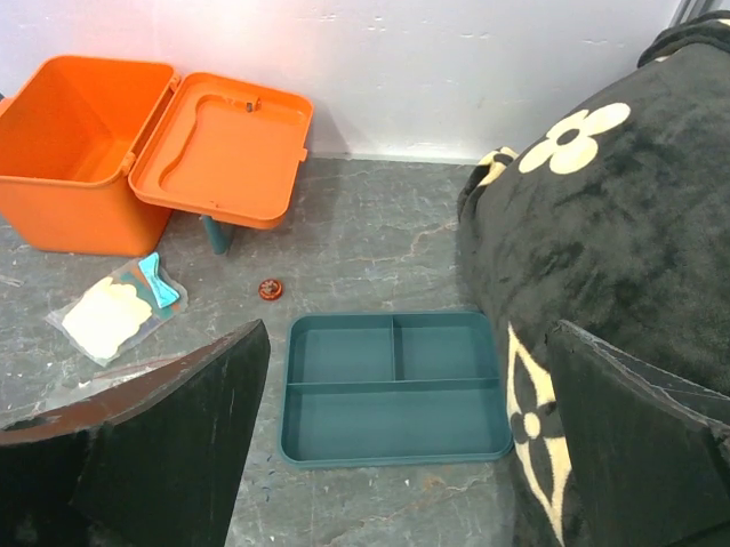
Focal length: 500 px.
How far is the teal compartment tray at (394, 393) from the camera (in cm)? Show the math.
True size ≈ 15.4 cm
Opposite edges: (390, 314), (396, 464)
Size in pixels = √((396 - 390)² + (464 - 314)²) = 150 px
Depth = focal length × true size / size in pixels = 500 × 15.4 / 150 = 51.3 cm
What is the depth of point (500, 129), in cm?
70.1
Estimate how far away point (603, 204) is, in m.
0.375
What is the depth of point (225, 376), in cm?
11.4
